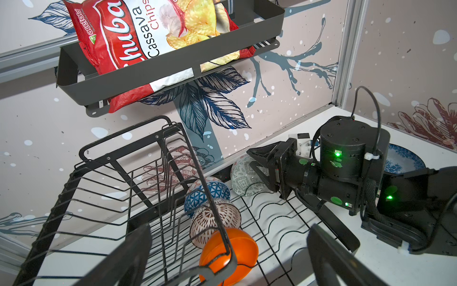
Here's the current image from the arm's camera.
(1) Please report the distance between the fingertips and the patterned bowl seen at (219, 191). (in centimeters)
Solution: ~29.2cm.
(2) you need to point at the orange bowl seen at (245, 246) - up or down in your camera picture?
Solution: Down.
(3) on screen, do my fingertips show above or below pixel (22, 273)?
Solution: Above.
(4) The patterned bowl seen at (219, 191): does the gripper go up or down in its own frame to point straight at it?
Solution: Down.
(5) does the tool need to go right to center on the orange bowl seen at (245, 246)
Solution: Yes.
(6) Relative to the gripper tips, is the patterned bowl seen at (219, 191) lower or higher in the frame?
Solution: Higher.
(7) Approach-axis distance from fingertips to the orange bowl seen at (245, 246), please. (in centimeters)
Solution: ~12.5cm.
